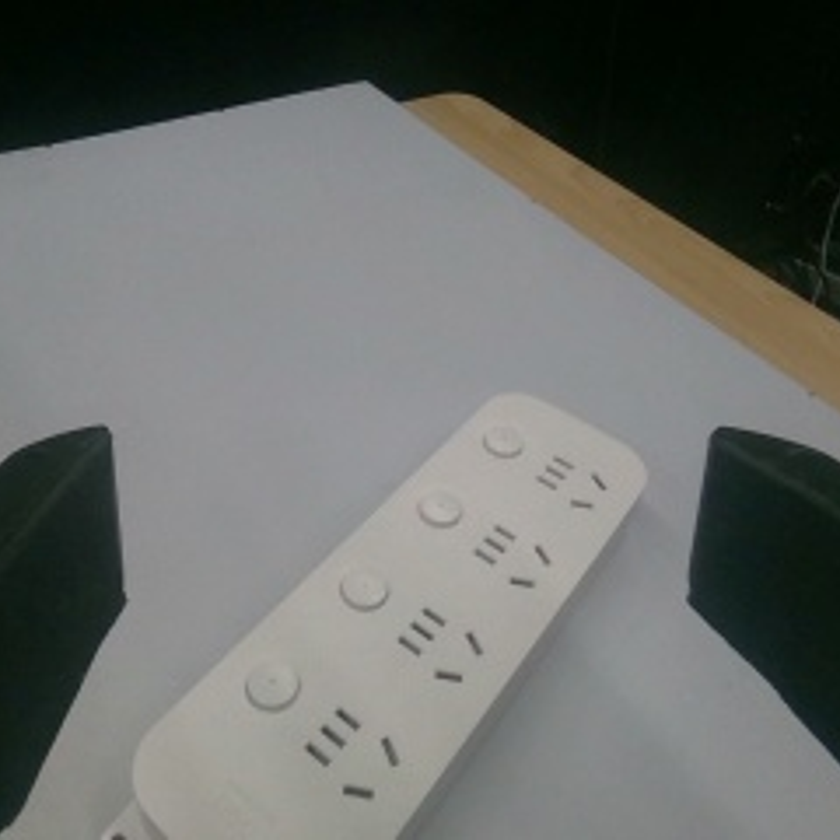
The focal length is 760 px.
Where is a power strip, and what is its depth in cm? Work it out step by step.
Location: (313, 740)
Opposite edges: (305, 581), (468, 745)
Size in pixels = sqrt((468 - 305)^2 + (745 - 581)^2) = 231 px
Real size: about 6.8 cm
Distance from the camera = focal length * real size / size in pixels = 760 * 6.8 / 231 = 22.4 cm
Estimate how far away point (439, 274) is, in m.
0.42
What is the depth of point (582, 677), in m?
0.26
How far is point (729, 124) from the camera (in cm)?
154.0
